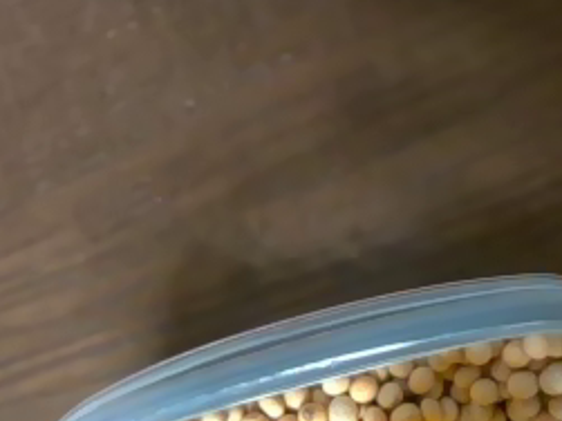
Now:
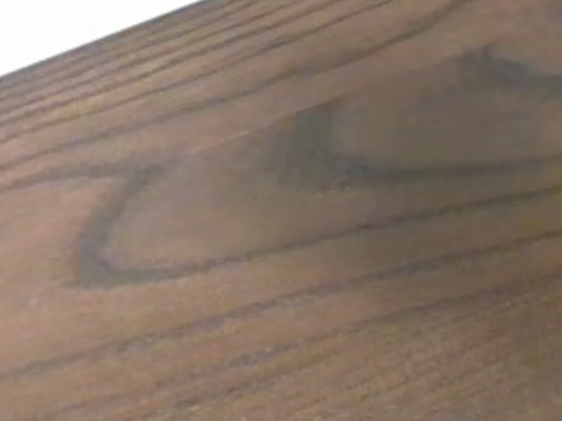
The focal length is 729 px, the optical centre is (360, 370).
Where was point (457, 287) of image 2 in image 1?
out of view
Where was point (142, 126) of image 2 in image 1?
out of view
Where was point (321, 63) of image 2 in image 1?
out of view
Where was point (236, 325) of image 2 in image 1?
out of view
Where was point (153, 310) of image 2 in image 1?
out of view
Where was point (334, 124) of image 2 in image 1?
out of view
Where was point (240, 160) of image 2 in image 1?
out of view
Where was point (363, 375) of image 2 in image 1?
out of view
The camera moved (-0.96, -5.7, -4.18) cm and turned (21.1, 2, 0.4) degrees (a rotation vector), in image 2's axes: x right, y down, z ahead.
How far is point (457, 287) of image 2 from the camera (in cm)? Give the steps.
Match in image 1: out of view, so can't triangulate
Estimated depth: about 27.4 cm
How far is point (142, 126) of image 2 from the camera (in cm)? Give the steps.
Match in image 1: out of view, so can't triangulate
Estimated depth: about 30.0 cm
